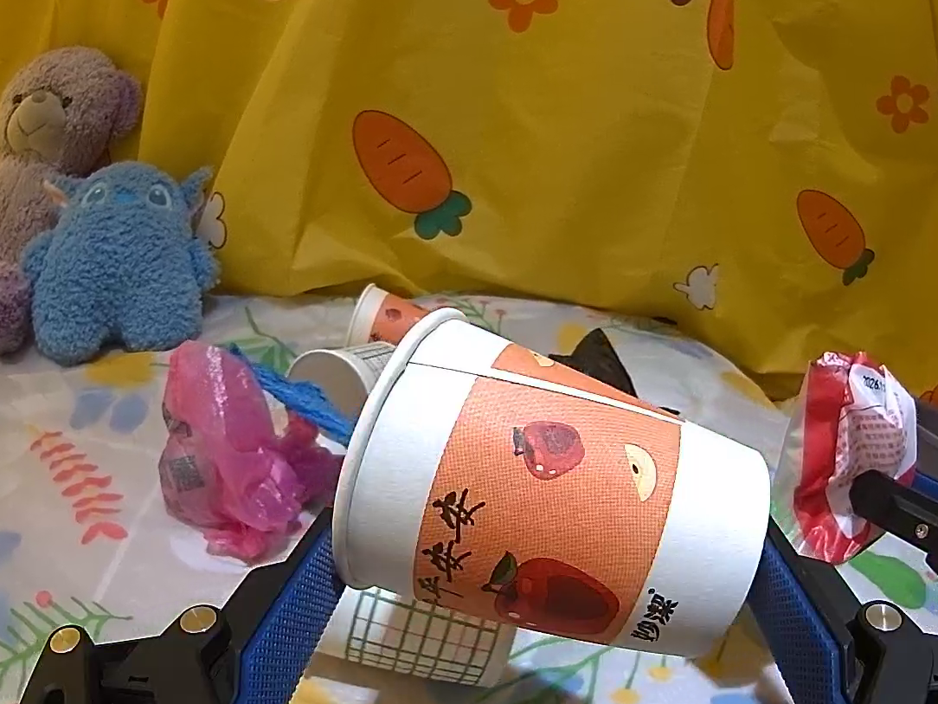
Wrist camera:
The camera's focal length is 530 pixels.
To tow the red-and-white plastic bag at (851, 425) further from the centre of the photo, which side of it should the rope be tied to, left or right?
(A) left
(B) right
B
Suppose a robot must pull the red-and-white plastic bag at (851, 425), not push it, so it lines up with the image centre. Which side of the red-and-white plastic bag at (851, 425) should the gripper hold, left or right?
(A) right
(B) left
B
